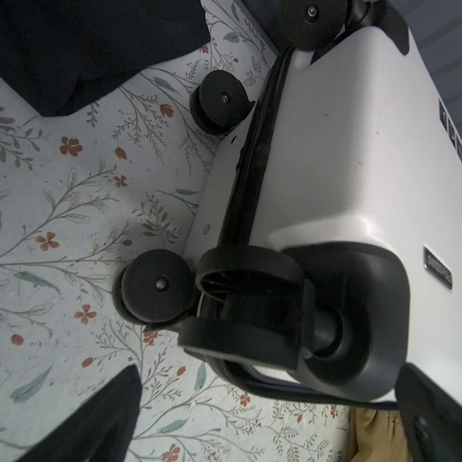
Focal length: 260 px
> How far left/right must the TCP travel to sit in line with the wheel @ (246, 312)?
0.9 centimetres left
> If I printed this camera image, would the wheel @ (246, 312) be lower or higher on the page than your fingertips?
higher
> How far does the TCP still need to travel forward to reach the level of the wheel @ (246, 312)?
3.3 centimetres
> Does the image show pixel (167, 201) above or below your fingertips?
above
